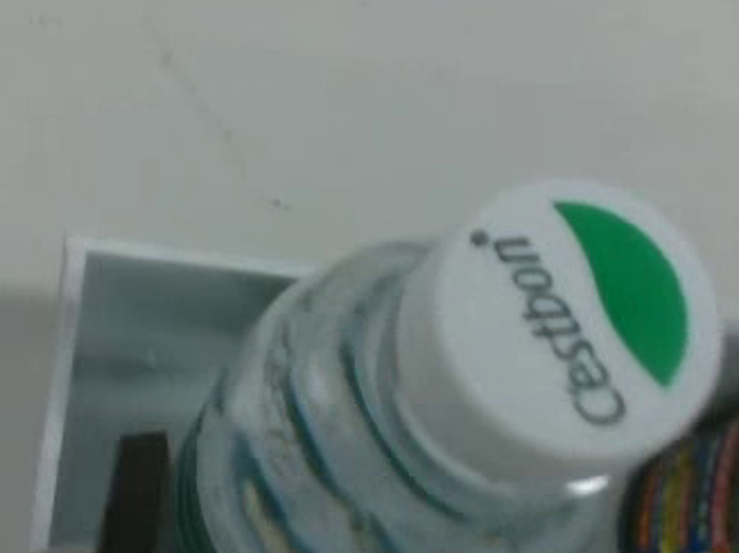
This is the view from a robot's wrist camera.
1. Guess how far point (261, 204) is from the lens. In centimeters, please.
34.5 centimeters.
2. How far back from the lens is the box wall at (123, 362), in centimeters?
30.9 centimeters.
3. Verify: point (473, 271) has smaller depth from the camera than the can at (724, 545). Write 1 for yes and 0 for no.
1
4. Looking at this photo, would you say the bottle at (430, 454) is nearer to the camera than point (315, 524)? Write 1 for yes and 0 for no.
1
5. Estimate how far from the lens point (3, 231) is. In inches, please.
12.8 inches.
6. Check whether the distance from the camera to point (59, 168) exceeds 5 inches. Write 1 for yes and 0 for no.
1
